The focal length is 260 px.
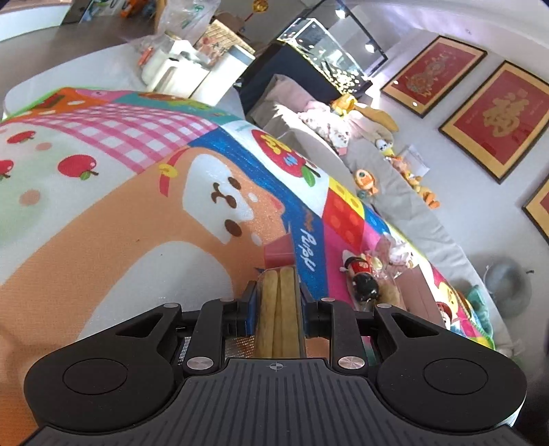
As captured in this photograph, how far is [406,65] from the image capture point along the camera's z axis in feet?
6.64

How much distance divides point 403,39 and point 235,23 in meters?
2.23

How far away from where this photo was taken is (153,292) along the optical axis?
11.2cm

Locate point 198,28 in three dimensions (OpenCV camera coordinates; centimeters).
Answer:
(-24.0, -61.7, 59.8)

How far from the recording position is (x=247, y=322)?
0.10 m

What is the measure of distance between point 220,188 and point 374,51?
2.91m

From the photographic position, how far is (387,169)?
160.6 cm

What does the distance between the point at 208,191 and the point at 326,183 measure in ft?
0.96

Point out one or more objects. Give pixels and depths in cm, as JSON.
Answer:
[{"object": "colourful play mat", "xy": [137, 223], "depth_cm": 13.3}, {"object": "wooden block", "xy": [279, 305], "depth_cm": 11.6}, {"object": "bottle", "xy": [178, 72], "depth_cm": 46.1}, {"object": "pink box", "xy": [417, 292], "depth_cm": 30.9}, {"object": "grey sofa", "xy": [405, 206], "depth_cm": 140.3}]

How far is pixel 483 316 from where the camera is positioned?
0.77 meters

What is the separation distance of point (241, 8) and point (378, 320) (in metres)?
5.46

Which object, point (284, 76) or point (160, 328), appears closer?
point (160, 328)

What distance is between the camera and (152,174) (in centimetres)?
17.1

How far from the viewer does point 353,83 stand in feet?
7.35

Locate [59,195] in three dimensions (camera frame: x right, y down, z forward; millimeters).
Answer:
(-122, -17, 106)

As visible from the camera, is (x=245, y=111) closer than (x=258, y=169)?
No

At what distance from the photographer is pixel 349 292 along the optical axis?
0.911 feet

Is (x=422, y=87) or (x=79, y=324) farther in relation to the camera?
(x=422, y=87)
